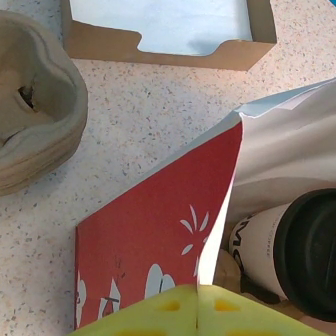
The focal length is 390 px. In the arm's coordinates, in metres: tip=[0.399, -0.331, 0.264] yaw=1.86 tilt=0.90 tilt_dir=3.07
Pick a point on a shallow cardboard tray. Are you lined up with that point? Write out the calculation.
Shallow cardboard tray: at (103, 46)
Spot straight below the gripper: (98, 305)
Offset right in the image ≈ -0.001 m
Offset up in the image ≈ 0.220 m
Image right, in the arm's axes = (cos(yaw), sin(yaw)) = (cos(1.86), sin(1.86)) = (-0.285, 0.958)
Image up, in the arm's axes = (-sin(yaw), cos(yaw)) = (-0.958, -0.285)
Move = offset right × image right + offset up × image up = -0.001 × (-0.285, 0.958) + 0.220 × (-0.958, -0.285) = (-0.210, -0.064) m
Goal = tip + move = (0.399, -0.331) + (-0.210, -0.064) = (0.189, -0.395) m
Length of the move = √((-0.210)² + (-0.064)²) = 0.220 m
Lined up (within 0.02 m)? 0.220 ≥ 0.02, so no
